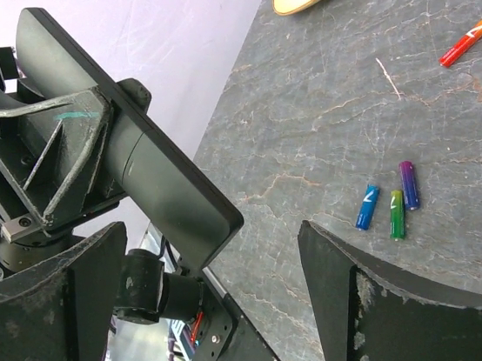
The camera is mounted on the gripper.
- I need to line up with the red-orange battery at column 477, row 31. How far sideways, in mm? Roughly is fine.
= right 219
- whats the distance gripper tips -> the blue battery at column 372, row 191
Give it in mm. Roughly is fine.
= 221
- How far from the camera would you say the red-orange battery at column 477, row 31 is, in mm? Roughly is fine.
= 276
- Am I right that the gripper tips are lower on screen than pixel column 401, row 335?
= no
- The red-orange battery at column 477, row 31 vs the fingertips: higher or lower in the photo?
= higher
